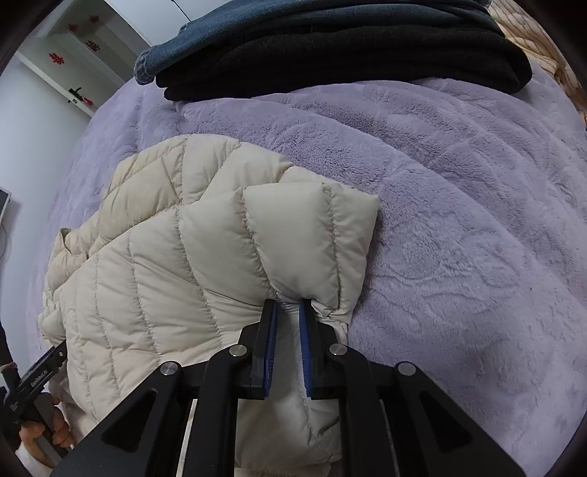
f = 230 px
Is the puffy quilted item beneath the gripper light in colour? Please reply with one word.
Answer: Yes
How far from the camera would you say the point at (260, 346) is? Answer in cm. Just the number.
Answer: 7.7
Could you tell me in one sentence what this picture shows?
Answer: A black two-fingered gripper is positioned over a folded cream quilted garment lying on a purple bedspread, with folded dark clothing nearby.
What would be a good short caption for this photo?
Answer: A black gripper reaches for a folded, puffy cream garment on a bed.
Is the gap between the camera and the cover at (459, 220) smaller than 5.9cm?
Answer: no
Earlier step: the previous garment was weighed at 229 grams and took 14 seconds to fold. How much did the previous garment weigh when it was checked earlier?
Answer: The previous garment weighed 229 grams.
